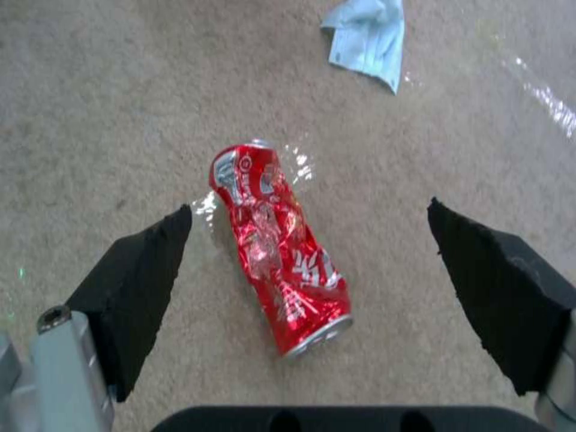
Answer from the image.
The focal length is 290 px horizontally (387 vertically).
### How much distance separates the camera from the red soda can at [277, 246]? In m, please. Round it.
Somewhere near 0.21 meters.

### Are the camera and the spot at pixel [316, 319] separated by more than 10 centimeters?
Yep

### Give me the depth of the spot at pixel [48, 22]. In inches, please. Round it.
The spot at pixel [48, 22] sits about 11 inches away.

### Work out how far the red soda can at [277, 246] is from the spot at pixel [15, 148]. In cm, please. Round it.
Approximately 23 centimeters.

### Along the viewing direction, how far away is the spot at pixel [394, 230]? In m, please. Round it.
About 0.28 meters from the camera.

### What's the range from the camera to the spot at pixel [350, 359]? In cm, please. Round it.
Roughly 23 centimeters from the viewpoint.

